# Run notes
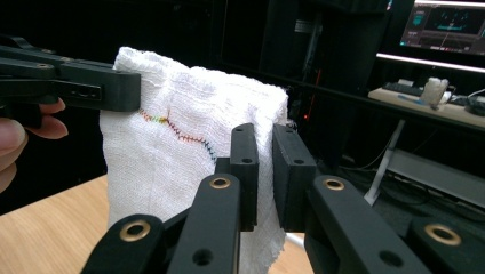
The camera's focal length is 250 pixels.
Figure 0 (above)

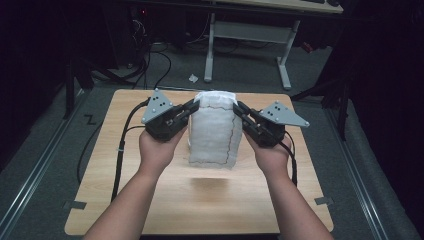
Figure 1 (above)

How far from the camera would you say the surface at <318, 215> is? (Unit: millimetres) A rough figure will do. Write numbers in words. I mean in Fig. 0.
Sixty-seven millimetres
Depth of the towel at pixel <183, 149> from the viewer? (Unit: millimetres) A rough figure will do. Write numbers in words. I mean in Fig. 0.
One hundred thirty millimetres
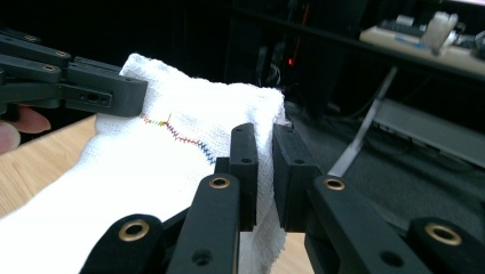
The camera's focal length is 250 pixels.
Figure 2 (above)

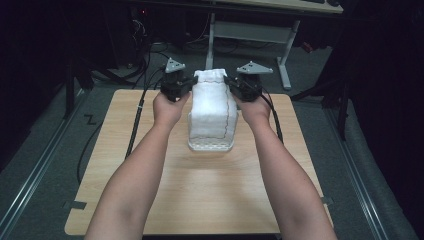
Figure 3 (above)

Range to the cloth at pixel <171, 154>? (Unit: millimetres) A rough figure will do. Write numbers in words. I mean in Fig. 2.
One hundred thirty-four millimetres
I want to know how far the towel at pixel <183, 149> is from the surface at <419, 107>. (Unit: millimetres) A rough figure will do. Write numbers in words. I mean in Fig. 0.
One thousand one hundred forty-two millimetres
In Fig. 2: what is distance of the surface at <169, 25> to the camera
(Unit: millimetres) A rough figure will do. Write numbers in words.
One thousand one hundred seventy millimetres
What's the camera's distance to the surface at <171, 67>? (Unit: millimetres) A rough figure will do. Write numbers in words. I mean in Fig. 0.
One hundred fifty millimetres
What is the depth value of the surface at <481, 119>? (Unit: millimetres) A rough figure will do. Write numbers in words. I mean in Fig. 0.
Nine hundred nineteen millimetres
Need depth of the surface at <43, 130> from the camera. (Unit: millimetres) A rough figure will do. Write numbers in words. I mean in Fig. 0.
One hundred seventy-one millimetres
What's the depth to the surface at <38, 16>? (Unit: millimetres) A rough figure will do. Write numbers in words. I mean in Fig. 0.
Nine hundred six millimetres
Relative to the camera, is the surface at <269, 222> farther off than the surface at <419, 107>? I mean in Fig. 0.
Nope
